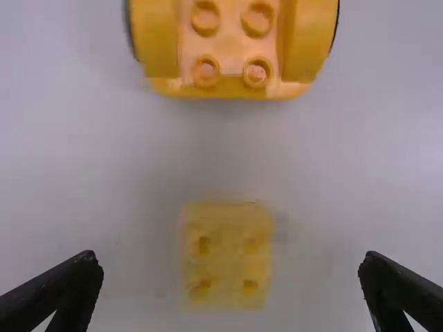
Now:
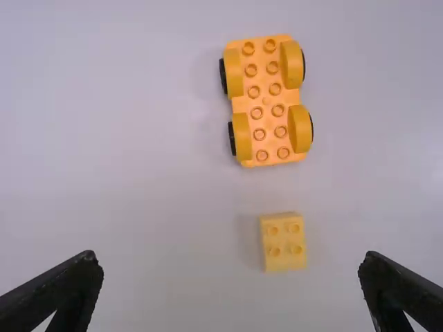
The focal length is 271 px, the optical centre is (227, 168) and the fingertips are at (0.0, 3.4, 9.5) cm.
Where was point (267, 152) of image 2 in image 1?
[219, 65]
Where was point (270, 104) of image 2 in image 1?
out of view
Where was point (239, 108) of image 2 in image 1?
out of view
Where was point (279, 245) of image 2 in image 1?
[217, 272]
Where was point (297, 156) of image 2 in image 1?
[287, 89]
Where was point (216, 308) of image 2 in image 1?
out of view
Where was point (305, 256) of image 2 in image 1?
[265, 291]
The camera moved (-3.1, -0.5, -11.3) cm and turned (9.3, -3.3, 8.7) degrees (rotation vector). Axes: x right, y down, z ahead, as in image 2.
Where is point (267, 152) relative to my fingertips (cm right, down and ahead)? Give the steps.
Match in image 1: (219, 65)
Lens distortion: small
With the camera's turn undone = (219, 65) rotated by (-9.3, 3.3, -8.7) degrees = (223, 114)
Parallax in x = 223 - 267 = -44 px
Pixels from centre = 223 - 227 = -4 px
Depth = (focal length * move right - pixels from centre * move ahead) / parallax = (271 * (-3.1) - (-4) * (-11.3)) / (-44) = (-840.1 - 45.2) / (-44) = -885.3 / (-44) = 20.1 cm
Right of the camera = (x - centre x) * depth / focal length = (267 - 227) * 20.1 / 271 = 3.0 cm
Down from the camera = (y - centre y) * depth / focal length = (152 - 168) * 20.1 / 271 = -1.2 cm
Offset = (right, down, depth) - fingertips = (3.0, -1.2, 20.1) - (0.0, 3.4, 9.5) = (3.0, -4.6, 10.6) cm
Between the fingers? no
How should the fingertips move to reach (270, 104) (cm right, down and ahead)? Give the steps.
Match in image 1: out of view, so can't triangulate
Depth by eye: about 19.9 cm
Right of the camera = (x - centre x) * depth / focal length = (270 - 227) * 19.9 / 271 = 3.2 cm
Down from the camera = (y - centre y) * depth / focal length = (104 - 168) * 19.9 / 271 = -4.7 cm
Offset = (right, down, depth) - fingertips = (3.2, -4.7, 19.9) - (0.0, 3.4, 9.5) = (3.2, -8.1, 10.4) cm
Between the fingers? no
